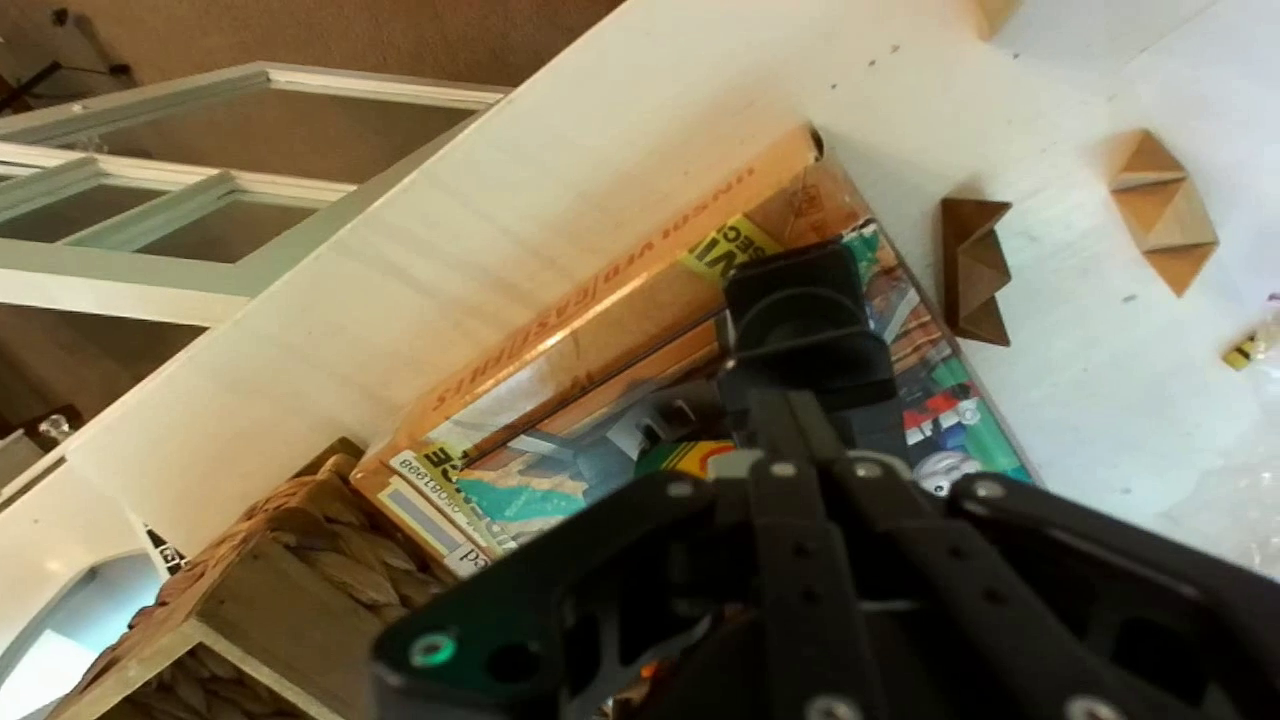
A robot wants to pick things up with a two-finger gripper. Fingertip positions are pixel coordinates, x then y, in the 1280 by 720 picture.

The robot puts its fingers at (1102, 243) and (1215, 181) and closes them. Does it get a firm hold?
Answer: Yes

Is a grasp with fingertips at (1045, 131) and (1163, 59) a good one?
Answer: No

